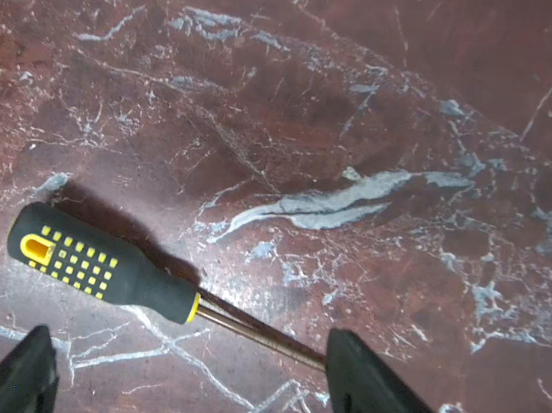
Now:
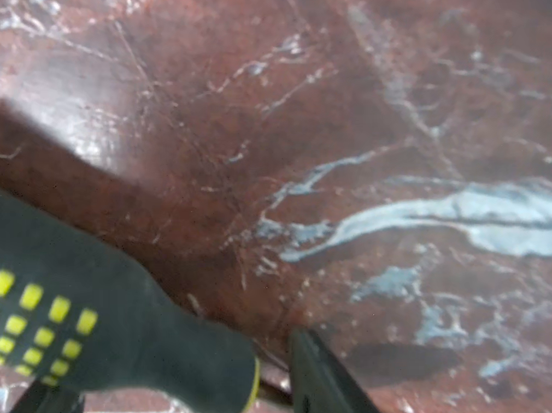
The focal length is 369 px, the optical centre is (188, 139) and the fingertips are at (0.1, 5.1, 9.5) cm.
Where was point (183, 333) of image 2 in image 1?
[159, 274]
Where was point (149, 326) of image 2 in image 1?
[141, 268]
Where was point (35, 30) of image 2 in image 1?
[94, 145]
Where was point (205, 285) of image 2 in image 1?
[173, 261]
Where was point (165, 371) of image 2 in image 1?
[150, 290]
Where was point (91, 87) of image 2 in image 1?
[116, 166]
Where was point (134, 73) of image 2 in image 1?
[134, 159]
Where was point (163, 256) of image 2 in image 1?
[151, 246]
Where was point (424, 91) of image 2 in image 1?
[253, 156]
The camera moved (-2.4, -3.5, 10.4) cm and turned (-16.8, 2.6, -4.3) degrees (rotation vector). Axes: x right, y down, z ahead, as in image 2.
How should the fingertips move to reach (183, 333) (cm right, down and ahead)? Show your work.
Same point in image 1: (159, 274)
Lens distortion: small
With the camera's turn undone = (159, 274) rotated by (16.8, -2.6, 4.3) degrees = (139, 158)
Disparity in y = 158 − 333 = -175 px
Pixels from centre = 158 − 139 = 19 px
Depth = (focal length × move down − pixels from centre × move ahead) ÷ disparity = (369 × (-3.5) − 19 × 10.4) ÷ (-175) = (-1291.5 − 197.6) ÷ (-175) = -1489.1 ÷ (-175) = 8.5 cm
Right of the camera ≈ -0.1 cm
Down from the camera ≈ 4.2 cm
Offset = (right, down, depth) − fingertips = (-0.1, 4.2, 8.5) − (0.1, 5.1, 9.5) = (-0.2, -0.9, -1.0) cm
Between the fingers? maybe
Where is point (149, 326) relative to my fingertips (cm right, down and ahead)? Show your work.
Same point in image 1: (141, 268)
Lens distortion: small
With the camera's turn undone = (141, 268) rotated by (16.8, -2.6, 4.3) degrees = (122, 151)
Disparity in y = 151 − 326 = -175 px
Pixels from centre = 151 − 139 = 12 px
Depth = (focal length × move down − pixels from centre × move ahead) ÷ disparity = (369 × (-3.5) − 12 × 10.4) ÷ (-175) = (-1291.5 − 124.8) ÷ (-175) = -1416.3 ÷ (-175) = 8.1 cm
Right of the camera ≈ -0.9 cm
Down from the camera ≈ 3.8 cm
Offset = (right, down, depth) − fingertips = (-0.9, 3.8, 8.1) − (0.1, 5.1, 9.5) = (-1.0, -1.3, -1.4) cm
Between the fingers? maybe
